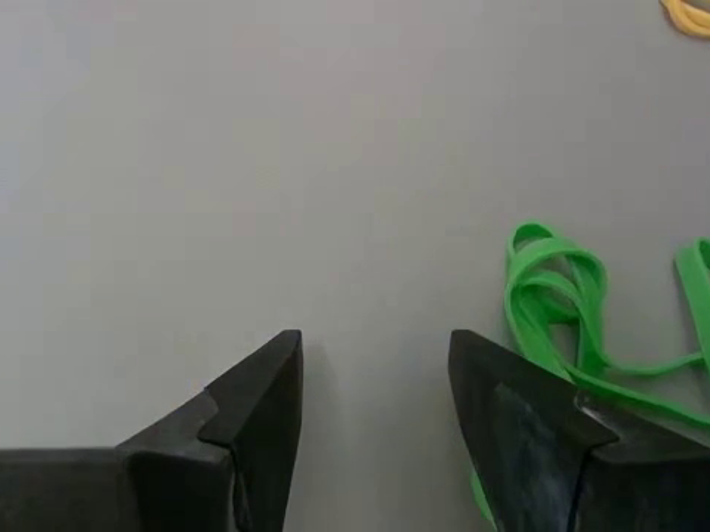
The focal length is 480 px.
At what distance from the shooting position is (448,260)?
13.1 centimetres

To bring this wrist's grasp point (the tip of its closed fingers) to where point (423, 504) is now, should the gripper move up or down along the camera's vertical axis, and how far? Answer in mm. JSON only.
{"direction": "down", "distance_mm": 34}

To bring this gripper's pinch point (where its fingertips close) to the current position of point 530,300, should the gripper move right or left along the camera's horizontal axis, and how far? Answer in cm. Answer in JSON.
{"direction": "right", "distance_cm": 3.9}

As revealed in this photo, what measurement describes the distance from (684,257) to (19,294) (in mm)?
180

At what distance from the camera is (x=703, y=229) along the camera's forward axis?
136 millimetres

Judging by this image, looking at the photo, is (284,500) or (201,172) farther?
(201,172)

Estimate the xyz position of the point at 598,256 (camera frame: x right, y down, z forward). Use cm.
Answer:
(6.5, -0.3, 13.2)

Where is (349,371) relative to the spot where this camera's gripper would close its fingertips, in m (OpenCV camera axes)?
(-0.006, 0.006, 0.010)

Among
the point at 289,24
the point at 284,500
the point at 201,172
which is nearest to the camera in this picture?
the point at 284,500

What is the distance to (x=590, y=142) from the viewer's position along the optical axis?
14.6 centimetres

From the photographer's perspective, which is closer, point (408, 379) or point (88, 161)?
point (408, 379)

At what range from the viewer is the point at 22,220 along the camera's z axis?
0.134 metres

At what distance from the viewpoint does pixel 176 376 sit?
0.118 m

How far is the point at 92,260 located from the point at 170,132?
0.046 m

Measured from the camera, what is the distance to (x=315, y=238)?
0.437 ft

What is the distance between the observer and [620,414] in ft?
0.223

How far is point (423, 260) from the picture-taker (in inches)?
5.16

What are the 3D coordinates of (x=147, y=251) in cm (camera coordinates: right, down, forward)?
(-5.8, -0.4, 13.1)

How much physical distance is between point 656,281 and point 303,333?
94mm

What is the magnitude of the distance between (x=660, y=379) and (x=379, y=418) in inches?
2.75

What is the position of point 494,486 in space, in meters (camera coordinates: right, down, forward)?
(0.024, 0.039, 0.084)

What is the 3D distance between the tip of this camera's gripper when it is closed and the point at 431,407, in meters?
0.021

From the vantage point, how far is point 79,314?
0.407 feet

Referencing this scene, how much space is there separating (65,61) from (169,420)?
14.8 cm

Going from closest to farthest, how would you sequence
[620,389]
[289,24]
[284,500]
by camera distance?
[284,500]
[620,389]
[289,24]
